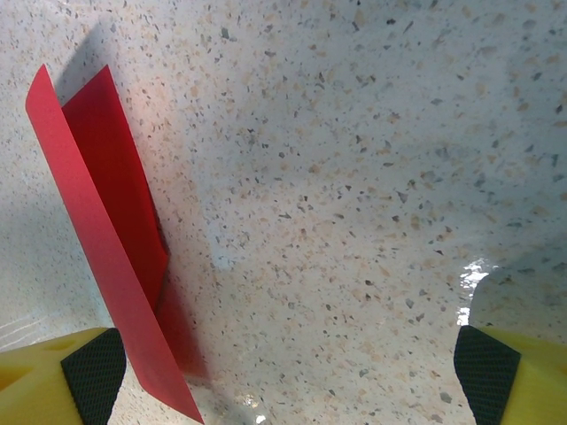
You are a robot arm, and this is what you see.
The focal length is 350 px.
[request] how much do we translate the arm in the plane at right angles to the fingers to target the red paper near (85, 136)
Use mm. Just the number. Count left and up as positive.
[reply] (119, 25)
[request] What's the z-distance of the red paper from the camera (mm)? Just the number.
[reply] 202
